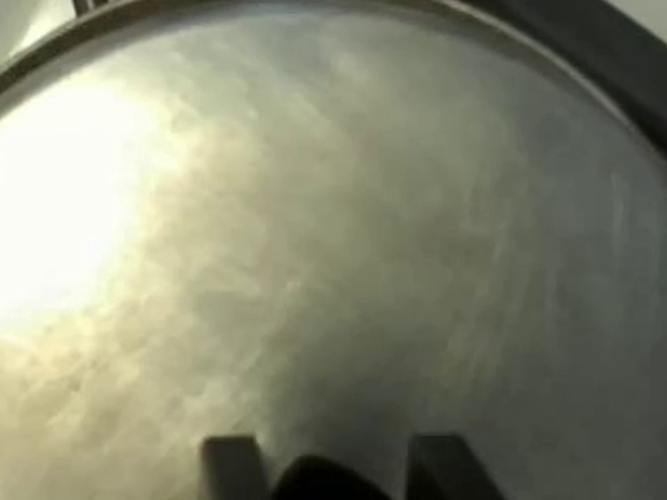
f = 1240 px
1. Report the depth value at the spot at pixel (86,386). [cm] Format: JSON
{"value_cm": 18.8}
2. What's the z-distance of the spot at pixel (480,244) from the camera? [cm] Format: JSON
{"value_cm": 19.8}
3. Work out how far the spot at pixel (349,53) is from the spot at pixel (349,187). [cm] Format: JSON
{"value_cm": 2.0}
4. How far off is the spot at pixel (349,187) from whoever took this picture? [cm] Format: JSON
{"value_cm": 19.5}
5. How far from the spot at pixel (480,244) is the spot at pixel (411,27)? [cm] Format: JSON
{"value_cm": 3.5}
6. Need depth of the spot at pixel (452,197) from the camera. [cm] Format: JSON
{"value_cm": 19.8}
